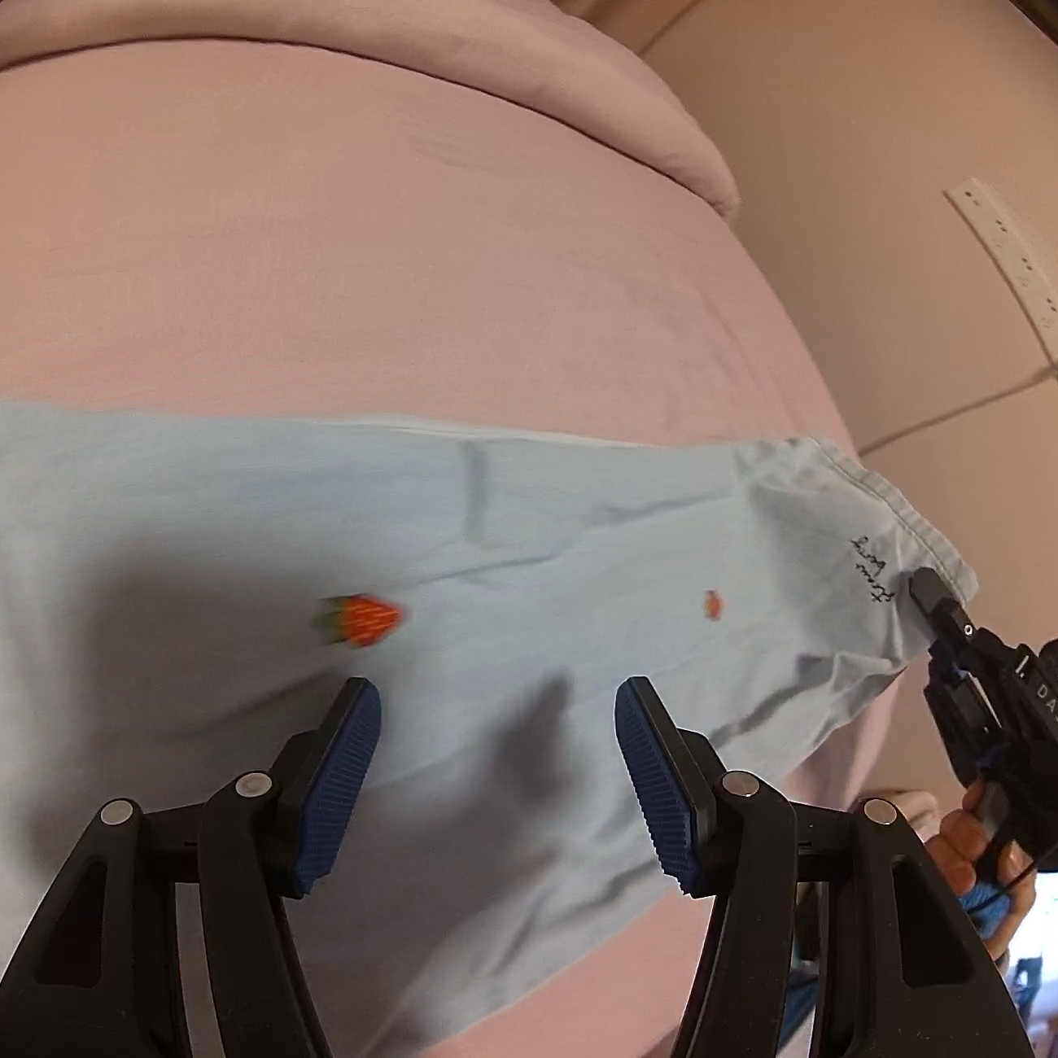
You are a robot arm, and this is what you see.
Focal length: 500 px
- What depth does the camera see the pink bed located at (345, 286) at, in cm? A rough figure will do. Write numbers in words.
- Nineteen centimetres
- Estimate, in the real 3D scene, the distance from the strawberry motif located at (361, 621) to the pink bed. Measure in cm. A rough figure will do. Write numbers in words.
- Fifteen centimetres
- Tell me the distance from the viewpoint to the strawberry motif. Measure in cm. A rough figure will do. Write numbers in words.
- Fourteen centimetres
